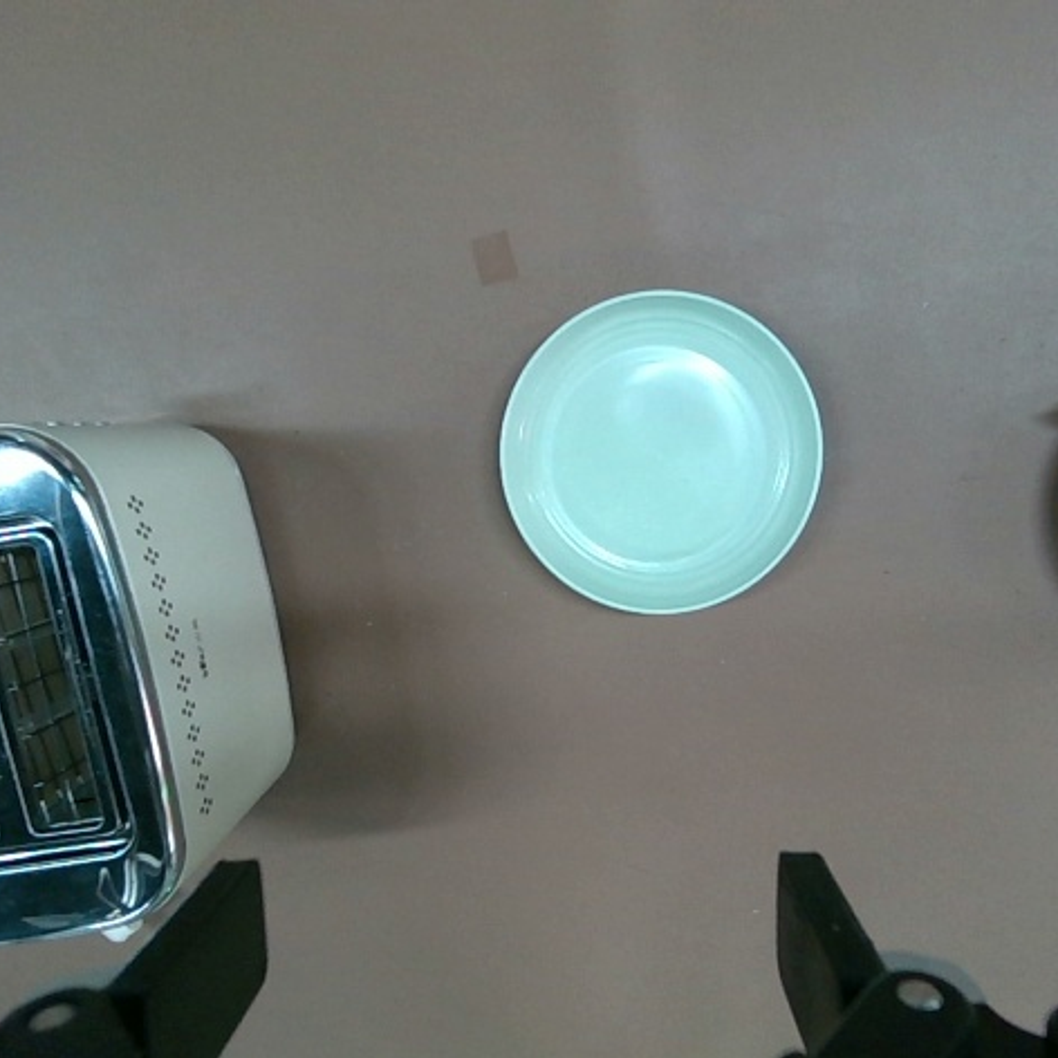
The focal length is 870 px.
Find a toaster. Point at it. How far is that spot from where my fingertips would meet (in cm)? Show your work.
Where the fingertips would meet: at (526, 875), depth ≈ 16.4 cm
Toaster: at (72, 693), depth ≈ 40.3 cm
Forward = object depth - fingertip depth = 40.3 - 16.4 = 23.9 cm
Right of the fingertips ≈ -22.7 cm
Down from the fingertips ≈ 0.6 cm
Distance = √(forward² + right² + down²) = √(23.9² + (-22.7)² + 0.6²) = 33.0 cm
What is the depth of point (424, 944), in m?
0.616
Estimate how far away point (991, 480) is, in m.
0.561
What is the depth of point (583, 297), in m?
0.549
